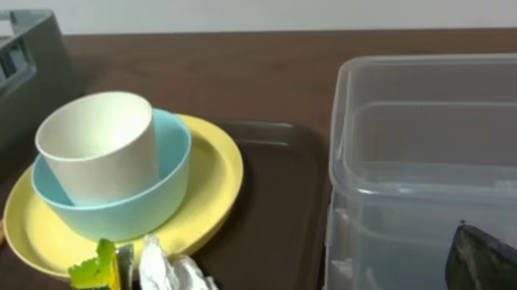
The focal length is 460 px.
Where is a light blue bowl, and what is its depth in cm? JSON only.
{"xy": [121, 219], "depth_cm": 30.3}
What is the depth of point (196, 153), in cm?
39.5
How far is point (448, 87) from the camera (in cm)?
29.6
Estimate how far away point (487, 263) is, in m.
0.082
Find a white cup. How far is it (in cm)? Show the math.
Pixel: (95, 140)
Endpoints: (87, 95), (109, 201)
Size in pixels = √((109 - 87)² + (201 - 95)²) = 108 px
Actual size ≈ 7.6 cm
Depth = focal length · actual size / size in pixels = 460 · 7.6 / 108 = 32.4 cm
